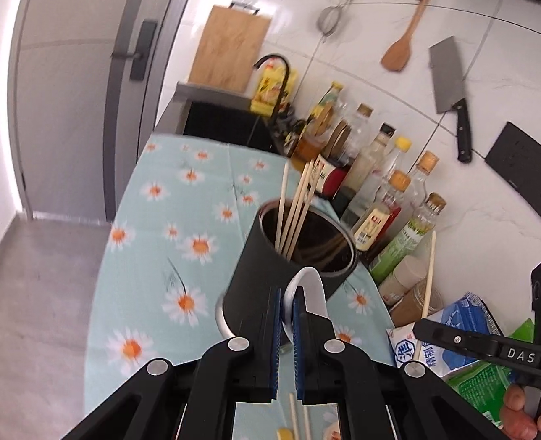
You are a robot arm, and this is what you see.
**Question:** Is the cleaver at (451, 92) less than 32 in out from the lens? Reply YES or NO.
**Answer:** YES

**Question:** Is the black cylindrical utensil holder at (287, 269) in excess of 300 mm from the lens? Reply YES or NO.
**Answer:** NO

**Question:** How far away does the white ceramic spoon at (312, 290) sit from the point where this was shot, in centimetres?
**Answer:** about 12.3 cm

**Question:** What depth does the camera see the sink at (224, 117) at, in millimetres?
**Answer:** about 1034 mm

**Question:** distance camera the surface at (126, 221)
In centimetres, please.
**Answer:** about 38.2 cm

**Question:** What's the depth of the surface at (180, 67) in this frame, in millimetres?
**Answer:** about 925 mm

